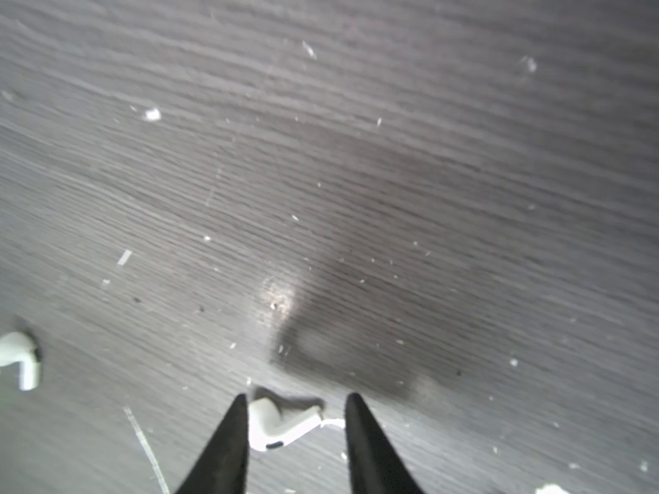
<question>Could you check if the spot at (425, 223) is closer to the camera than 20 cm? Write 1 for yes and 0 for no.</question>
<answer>1</answer>
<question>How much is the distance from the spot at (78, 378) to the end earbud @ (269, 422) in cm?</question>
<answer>10.8 cm.</answer>
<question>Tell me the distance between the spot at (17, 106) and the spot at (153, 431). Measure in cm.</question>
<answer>15.2 cm.</answer>
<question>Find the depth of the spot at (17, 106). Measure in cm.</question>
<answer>10.4 cm.</answer>
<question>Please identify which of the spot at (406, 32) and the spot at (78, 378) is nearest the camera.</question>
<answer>The spot at (406, 32).</answer>
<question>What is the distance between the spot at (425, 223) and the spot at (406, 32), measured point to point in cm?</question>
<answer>5.2 cm.</answer>
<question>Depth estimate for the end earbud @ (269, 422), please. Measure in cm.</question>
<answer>11.0 cm.</answer>
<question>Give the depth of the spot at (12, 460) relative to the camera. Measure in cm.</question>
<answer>15.3 cm.</answer>
